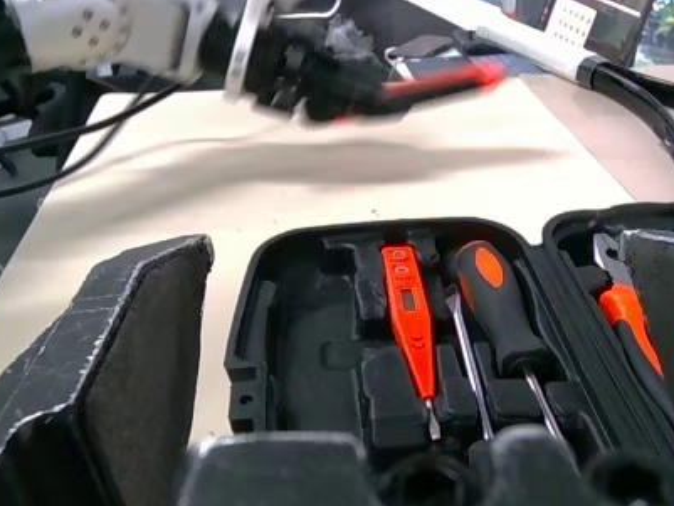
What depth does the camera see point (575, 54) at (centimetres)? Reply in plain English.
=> Measured from the camera, point (575, 54) is 59.1 centimetres away.
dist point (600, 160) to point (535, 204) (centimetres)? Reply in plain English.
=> The distance separating point (600, 160) and point (535, 204) is roughly 9.2 centimetres.
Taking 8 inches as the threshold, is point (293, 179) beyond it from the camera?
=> yes
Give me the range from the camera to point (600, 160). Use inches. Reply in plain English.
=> The depth of point (600, 160) is 18.4 inches.
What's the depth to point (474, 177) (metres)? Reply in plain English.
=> Along the camera's viewing axis, point (474, 177) is 0.447 metres out.
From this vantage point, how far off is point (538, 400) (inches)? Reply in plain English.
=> The distance between the lens and point (538, 400) is 10.0 inches.
